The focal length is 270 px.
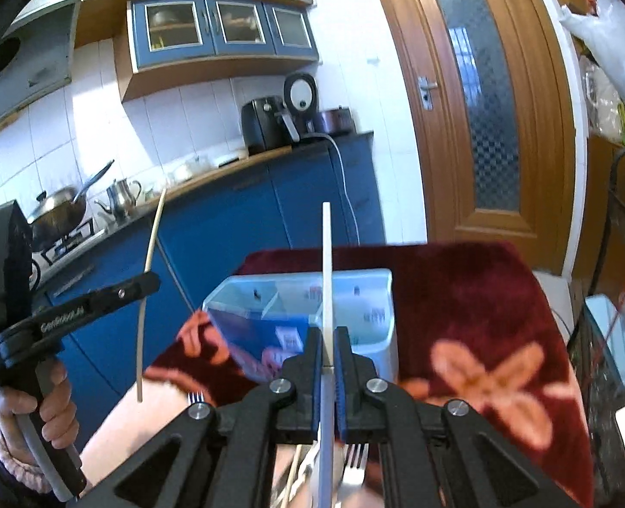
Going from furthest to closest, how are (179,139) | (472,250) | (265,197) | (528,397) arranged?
(179,139) > (265,197) > (472,250) > (528,397)

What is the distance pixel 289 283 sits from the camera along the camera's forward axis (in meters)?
0.273

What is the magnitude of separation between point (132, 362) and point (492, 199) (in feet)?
5.463

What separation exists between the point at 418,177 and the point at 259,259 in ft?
3.714

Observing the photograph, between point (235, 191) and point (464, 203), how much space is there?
3.708ft

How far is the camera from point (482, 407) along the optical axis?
0.176 metres

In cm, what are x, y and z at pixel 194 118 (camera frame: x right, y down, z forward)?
(-60.8, -69.9, 113.3)

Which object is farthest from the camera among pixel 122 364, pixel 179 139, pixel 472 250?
pixel 179 139

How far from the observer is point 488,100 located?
2.899 ft

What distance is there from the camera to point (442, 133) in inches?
44.06

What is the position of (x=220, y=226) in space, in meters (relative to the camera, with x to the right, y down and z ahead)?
(-0.298, -0.091, 0.815)

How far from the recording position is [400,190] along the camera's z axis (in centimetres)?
146.7

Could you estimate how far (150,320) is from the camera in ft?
2.169

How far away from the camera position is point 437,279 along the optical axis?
1.209ft

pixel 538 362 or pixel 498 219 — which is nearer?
pixel 538 362

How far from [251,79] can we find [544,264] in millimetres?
1983

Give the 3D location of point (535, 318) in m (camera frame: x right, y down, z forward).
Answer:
(0.275, 0.075, 0.233)

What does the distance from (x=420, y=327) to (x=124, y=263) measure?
71.7cm

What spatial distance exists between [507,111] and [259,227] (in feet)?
4.070

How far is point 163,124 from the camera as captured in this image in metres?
1.019

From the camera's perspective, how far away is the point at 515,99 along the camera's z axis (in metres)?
0.789

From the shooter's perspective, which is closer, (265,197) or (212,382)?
(212,382)
